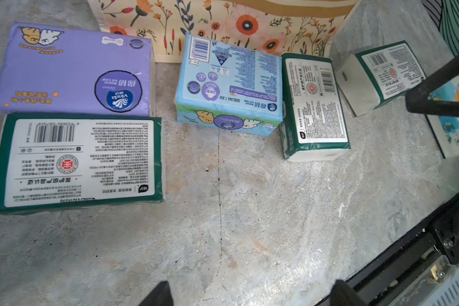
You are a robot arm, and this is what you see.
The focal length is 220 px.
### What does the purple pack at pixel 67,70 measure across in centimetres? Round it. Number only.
9

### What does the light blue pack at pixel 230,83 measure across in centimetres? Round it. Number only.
13

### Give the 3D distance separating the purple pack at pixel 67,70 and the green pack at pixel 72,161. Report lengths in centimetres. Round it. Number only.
9

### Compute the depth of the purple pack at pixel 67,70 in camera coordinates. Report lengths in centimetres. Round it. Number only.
23

